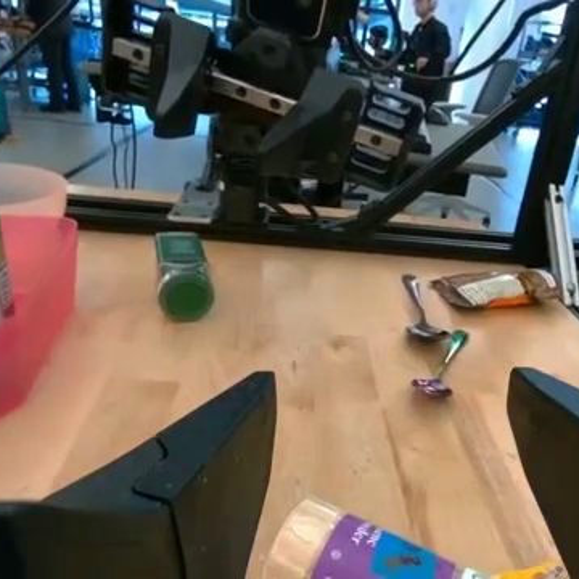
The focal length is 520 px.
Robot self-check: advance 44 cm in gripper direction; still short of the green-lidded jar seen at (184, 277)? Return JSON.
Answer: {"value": false}
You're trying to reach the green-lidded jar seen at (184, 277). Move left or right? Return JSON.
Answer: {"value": "left"}
